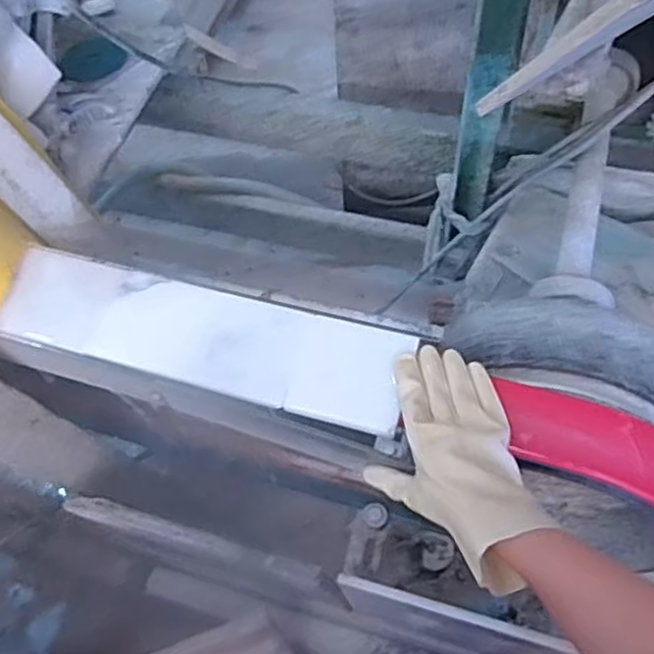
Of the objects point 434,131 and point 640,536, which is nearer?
point 640,536

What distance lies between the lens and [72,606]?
1.295 meters

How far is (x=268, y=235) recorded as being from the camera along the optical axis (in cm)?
163.6

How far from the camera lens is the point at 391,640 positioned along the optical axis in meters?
1.039

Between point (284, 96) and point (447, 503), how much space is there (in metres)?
0.986

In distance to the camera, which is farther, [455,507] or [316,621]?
[316,621]

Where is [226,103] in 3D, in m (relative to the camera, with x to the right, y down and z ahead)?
(-0.192, -0.429, 1.330)

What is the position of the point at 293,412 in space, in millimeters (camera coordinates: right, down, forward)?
(-30, 77, 630)

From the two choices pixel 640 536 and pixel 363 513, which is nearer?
pixel 640 536

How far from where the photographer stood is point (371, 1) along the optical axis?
4.267 ft

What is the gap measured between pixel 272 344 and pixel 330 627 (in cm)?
59.5

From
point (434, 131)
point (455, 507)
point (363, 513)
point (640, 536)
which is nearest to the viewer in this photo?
point (455, 507)

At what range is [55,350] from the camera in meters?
0.671

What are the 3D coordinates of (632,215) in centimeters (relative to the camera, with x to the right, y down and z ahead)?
(49.6, -18.1, 113.9)

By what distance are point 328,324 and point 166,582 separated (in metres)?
0.701

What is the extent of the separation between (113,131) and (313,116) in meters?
0.449

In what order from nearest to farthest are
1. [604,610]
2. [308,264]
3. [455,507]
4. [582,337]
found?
1. [604,610]
2. [455,507]
3. [582,337]
4. [308,264]

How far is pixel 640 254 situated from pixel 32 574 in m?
1.180

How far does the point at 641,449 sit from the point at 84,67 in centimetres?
87.8

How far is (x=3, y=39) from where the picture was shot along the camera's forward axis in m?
0.699

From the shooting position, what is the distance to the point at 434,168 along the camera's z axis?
1.274 metres

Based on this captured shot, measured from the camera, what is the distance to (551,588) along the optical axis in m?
0.458

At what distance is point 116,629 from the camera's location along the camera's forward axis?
1276mm
